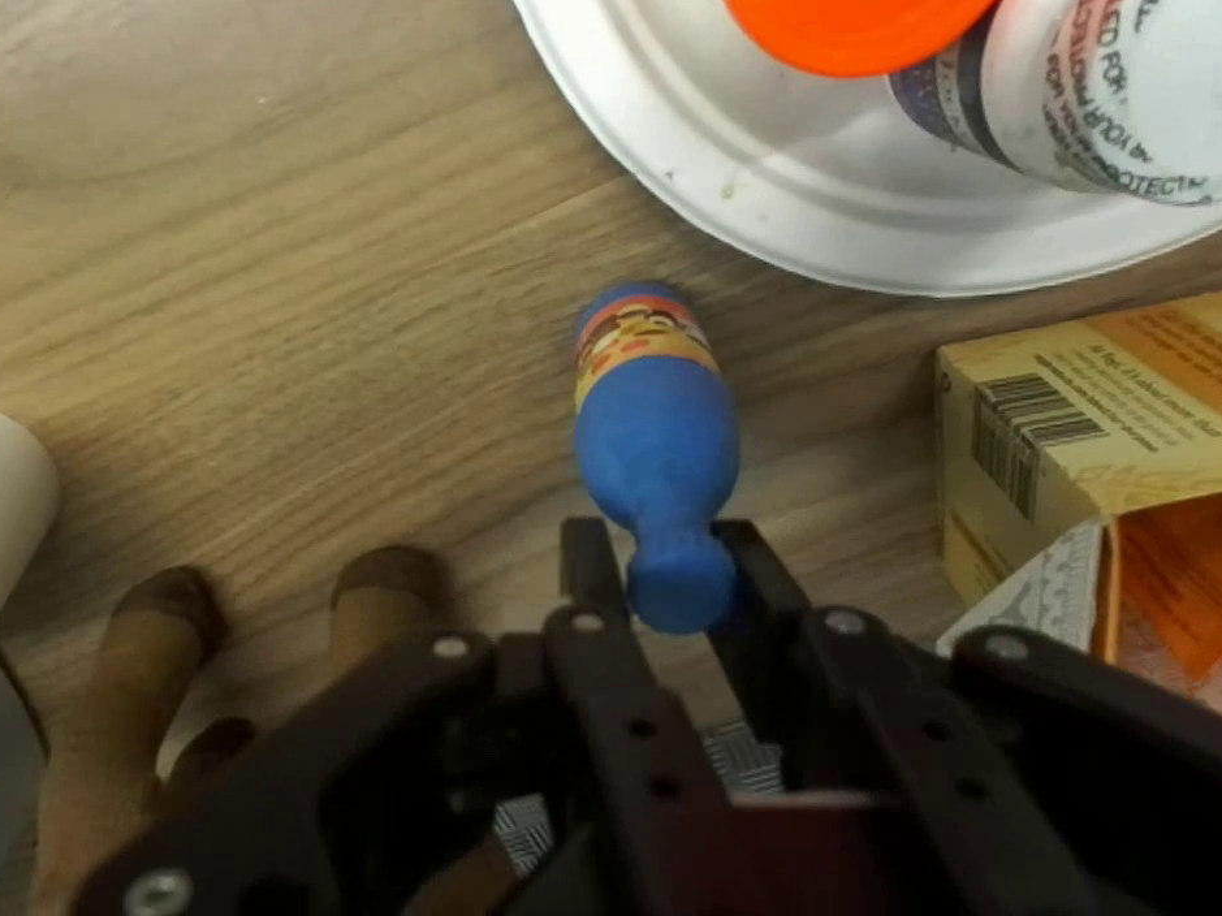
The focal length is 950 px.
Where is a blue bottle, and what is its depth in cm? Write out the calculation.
Location: (655, 400)
Edges: (577, 458), (738, 458)
Size in pixels = 738 − 577 = 161 px
Real size ≈ 3.0 cm
Distance = focal length × real size / size in pixels = 950 × 3.0 / 161 = 17.7 cm
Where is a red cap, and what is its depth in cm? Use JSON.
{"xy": [840, 26], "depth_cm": 15.9}
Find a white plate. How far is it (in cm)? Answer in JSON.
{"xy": [781, 152], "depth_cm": 20.9}
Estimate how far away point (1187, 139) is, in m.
0.138
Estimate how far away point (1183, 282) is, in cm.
23.1
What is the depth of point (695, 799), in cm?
8.7
